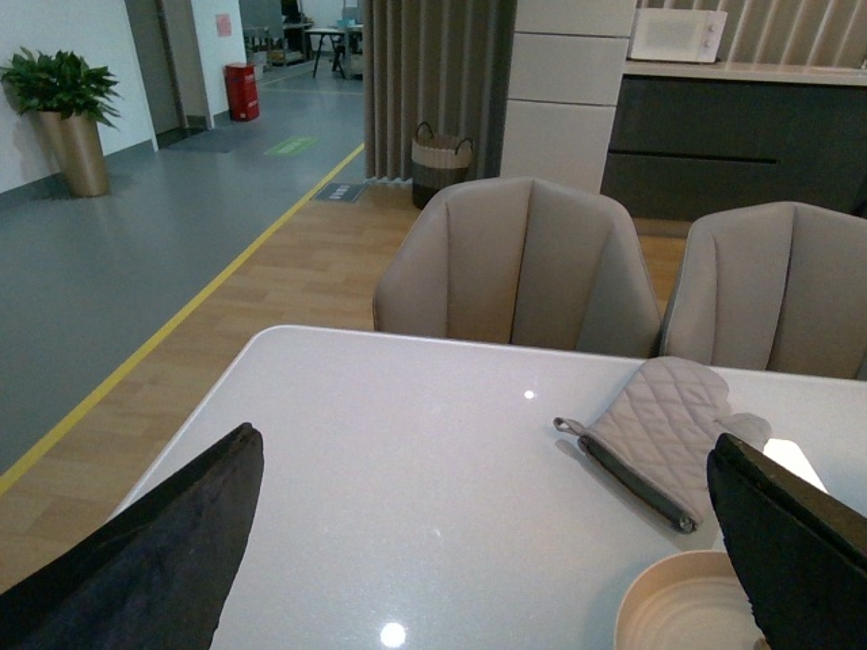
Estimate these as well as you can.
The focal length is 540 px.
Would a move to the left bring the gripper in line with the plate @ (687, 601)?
No
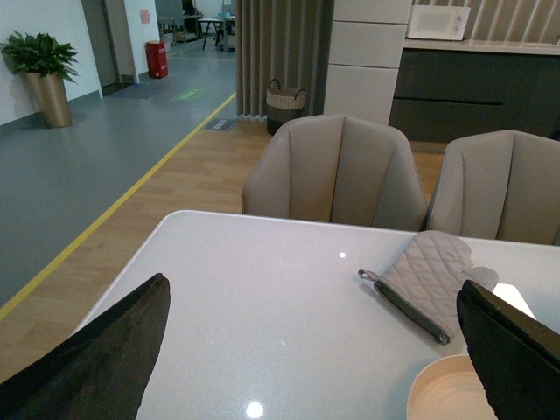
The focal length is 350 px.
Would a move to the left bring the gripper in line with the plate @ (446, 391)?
No
